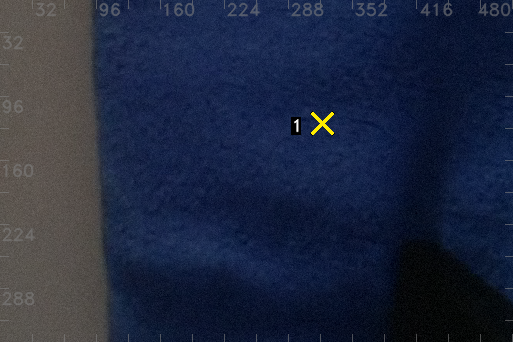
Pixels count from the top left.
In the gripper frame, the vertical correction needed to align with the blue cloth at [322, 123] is twenty-eight millimetres up.
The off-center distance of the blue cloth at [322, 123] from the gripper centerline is twenty millimetres to the right.
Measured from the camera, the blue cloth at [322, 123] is one hundred fourteen millimetres away.
